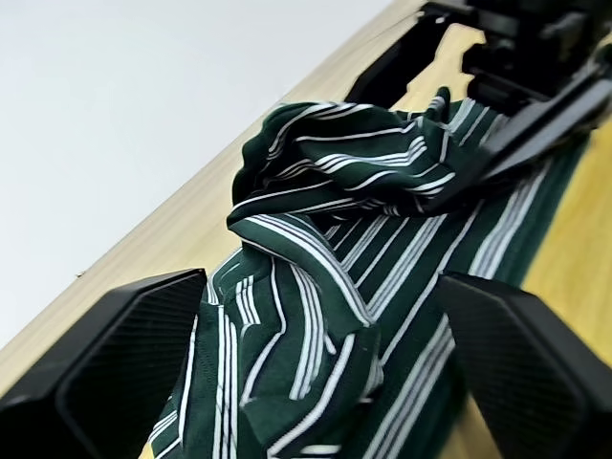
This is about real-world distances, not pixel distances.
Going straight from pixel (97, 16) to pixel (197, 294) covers 71.6 cm.
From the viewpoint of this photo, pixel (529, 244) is 13.8 cm away.
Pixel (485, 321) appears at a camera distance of 6.8 cm.
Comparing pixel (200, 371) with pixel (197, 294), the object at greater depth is pixel (200, 371).
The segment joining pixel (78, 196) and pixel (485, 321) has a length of 69.9 cm.
